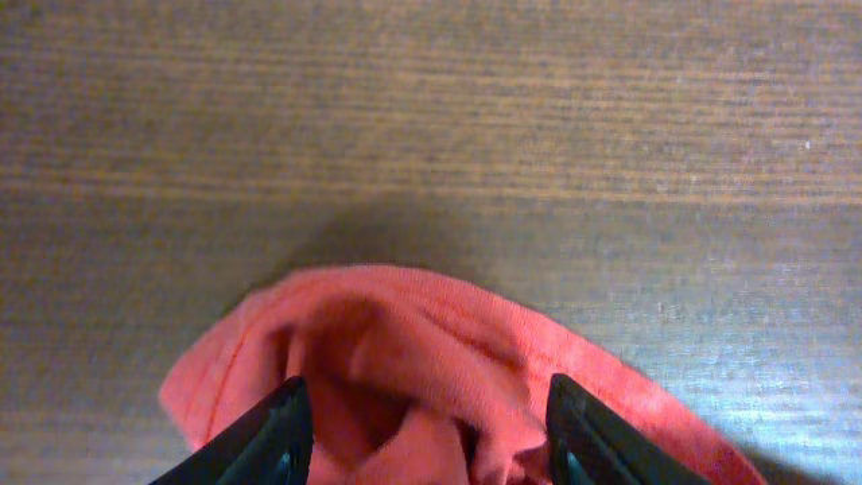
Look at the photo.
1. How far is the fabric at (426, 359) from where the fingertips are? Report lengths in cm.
1.0 centimeters
